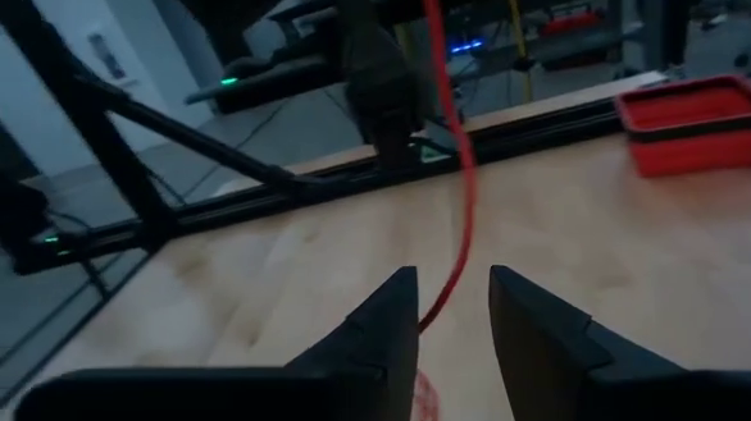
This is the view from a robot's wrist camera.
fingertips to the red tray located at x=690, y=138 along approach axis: 0.262 m
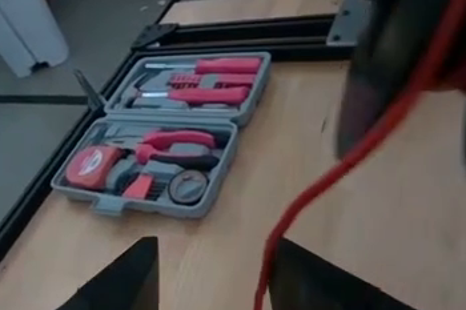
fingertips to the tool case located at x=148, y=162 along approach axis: 0.367 m
